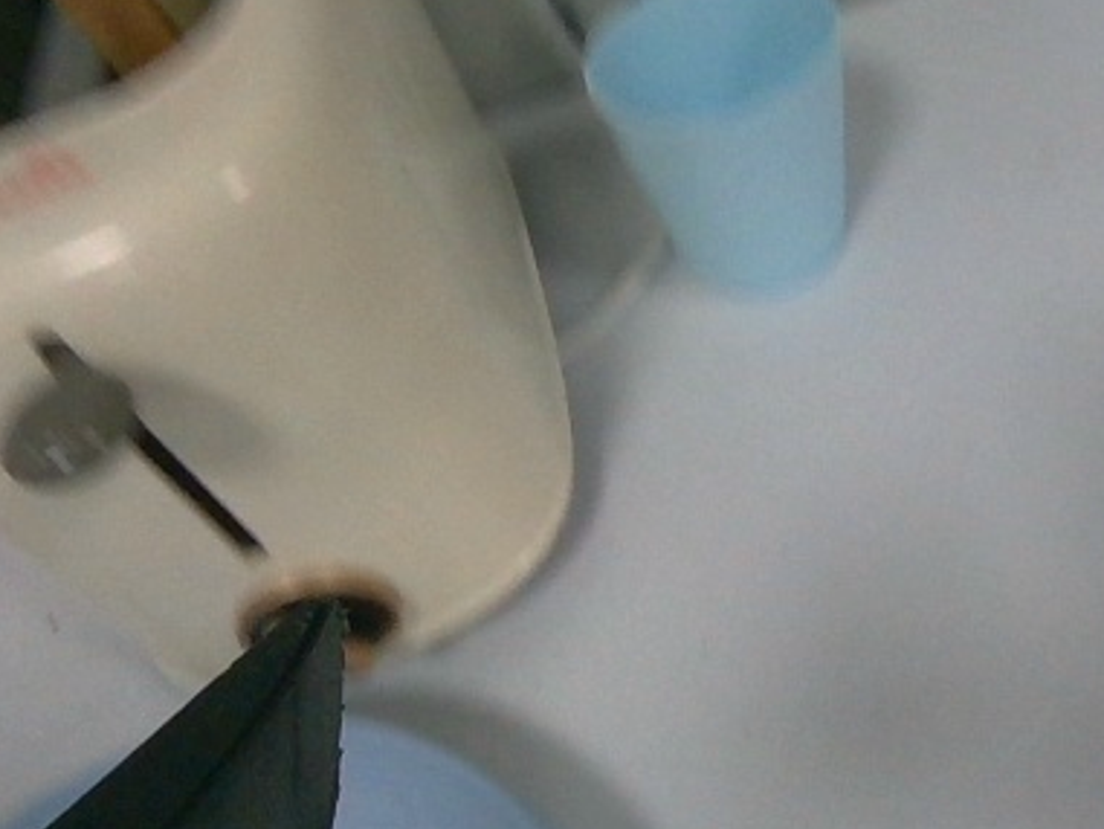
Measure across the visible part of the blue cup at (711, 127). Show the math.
Physical span ≈ 7.4 cm
Endpoints: (614, 131), (840, 124)
Apparent span = sqrt((840 - 614)^2 + (131 - 124)^2) = 226 px
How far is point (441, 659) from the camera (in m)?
0.355
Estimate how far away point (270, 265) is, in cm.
23.8
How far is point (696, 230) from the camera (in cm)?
39.0
